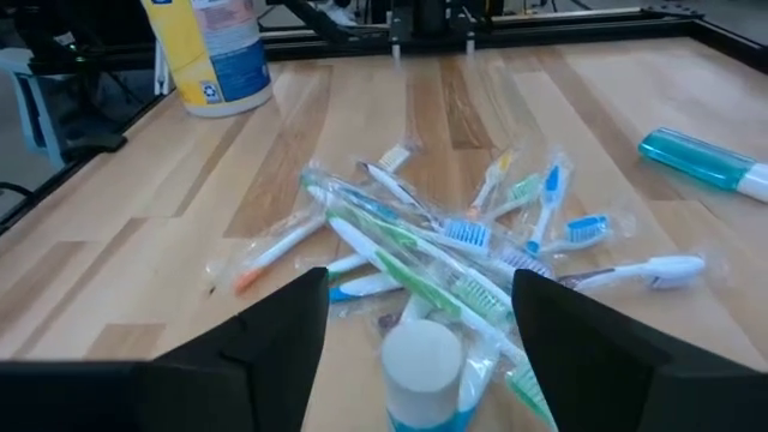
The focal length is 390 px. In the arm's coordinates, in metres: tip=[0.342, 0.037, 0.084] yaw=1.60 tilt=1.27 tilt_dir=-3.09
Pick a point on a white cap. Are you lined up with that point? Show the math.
White cap: at (748, 187)
Going straight down, the gripper lands: below the picture
Error right in the picture ≈ 0.238 m
Error up in the picture ≈ 0.151 m
Picture right, in the arm's axes = (cos(yaw), sin(yaw)) = (cos(1.60), sin(1.60)) = (-0.029, 1.000)
Picture up, in the arm's axes = (-sin(yaw), cos(yaw)) = (-1.000, -0.029)
Move = error right · picture right + error up · picture up = 0.238 · (-0.029, 1.000) + 0.151 · (-1.000, -0.029) = (-0.158, 0.234) m
New position = tip + move = (0.342, 0.037) + (-0.158, 0.234) = (0.184, 0.271) m
Distance to move = √((-0.158)² + 0.234²) = 0.282 m
Lined up (within 0.02 m)? 0.282 ≥ 0.02, so no
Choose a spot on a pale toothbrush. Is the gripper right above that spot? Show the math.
Pale toothbrush: at (588, 229)
Going straight down, the gripper lands: below the picture
Error right in the picture ≈ 0.110 m
Error up in the picture ≈ 0.111 m
Picture right, in the arm's axes = (cos(yaw), sin(yaw)) = (cos(1.60), sin(1.60)) = (-0.029, 1.000)
Picture up, in the arm's axes = (-sin(yaw), cos(yaw)) = (-1.000, -0.029)
Move = error right · picture right + error up · picture up = 0.110 · (-0.029, 1.000) + 0.111 · (-1.000, -0.029) = (-0.114, 0.107) m
New position = tip + move = (0.342, 0.037) + (-0.114, 0.107) = (0.228, 0.144) m
Distance to move = √((-0.114)² + 0.107²) = 0.156 m
Lined up (within 0.02 m)? 0.156 ≥ 0.02, so no
